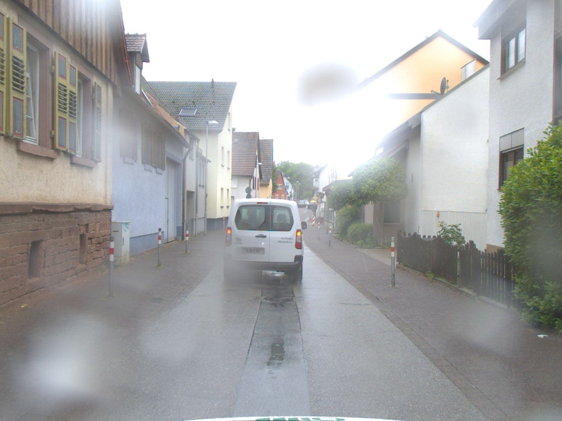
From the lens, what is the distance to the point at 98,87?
37.6 feet

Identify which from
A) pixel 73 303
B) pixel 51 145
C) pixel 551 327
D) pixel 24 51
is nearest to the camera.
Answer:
pixel 551 327

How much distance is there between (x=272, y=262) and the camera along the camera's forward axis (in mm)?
11947

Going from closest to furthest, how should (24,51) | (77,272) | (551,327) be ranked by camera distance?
(551,327) → (24,51) → (77,272)

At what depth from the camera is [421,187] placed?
23866 millimetres

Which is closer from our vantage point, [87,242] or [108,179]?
[87,242]

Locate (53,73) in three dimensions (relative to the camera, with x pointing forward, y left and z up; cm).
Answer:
(907, 367, 210)

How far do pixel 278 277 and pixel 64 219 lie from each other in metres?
4.52

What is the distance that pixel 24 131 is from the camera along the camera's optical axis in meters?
7.76

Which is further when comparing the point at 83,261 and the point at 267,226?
the point at 267,226

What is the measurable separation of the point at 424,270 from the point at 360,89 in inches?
1044

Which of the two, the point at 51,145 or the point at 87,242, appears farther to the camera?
the point at 87,242

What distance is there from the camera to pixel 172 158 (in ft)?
79.9

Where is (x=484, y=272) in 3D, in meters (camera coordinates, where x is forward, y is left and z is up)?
(9.48, -3.37, -0.99)

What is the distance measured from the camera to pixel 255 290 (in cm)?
1190

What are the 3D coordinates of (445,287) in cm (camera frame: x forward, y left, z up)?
(1134, -328, -147)

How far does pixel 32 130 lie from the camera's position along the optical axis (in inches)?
353

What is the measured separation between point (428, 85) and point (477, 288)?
30.2 metres

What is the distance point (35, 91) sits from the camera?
9006 millimetres

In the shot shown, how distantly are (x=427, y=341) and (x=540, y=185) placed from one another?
2346mm

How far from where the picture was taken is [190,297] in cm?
980

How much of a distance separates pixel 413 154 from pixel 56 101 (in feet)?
63.5

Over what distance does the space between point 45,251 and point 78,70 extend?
10.9 feet
